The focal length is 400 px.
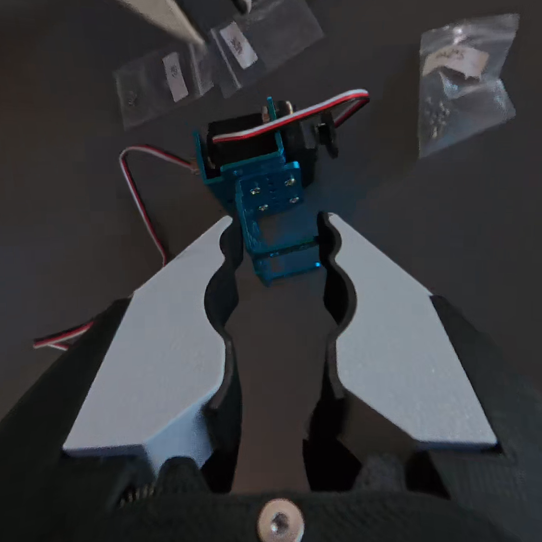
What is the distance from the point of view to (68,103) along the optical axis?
25.1 centimetres

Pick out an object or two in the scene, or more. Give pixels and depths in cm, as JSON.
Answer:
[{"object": "blue metal bracket", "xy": [274, 253], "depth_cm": 13.4}, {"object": "black servo", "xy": [239, 136], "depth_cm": 13.8}]

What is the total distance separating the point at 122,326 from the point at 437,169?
14.7 cm

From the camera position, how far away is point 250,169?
142 mm

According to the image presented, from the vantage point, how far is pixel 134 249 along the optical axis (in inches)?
8.80

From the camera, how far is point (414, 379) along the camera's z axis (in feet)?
0.242

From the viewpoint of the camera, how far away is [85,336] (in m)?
0.086

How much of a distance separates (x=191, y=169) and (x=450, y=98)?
132 millimetres

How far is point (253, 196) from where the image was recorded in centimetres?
15.6

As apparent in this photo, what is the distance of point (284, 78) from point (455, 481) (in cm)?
19.5

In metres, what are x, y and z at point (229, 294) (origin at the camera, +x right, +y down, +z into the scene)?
(-0.011, 0.006, 0.109)

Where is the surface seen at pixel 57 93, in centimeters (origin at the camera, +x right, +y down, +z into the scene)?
(-13.8, -11.7, 25.5)

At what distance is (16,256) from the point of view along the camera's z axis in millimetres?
253

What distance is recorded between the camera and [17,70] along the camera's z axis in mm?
270
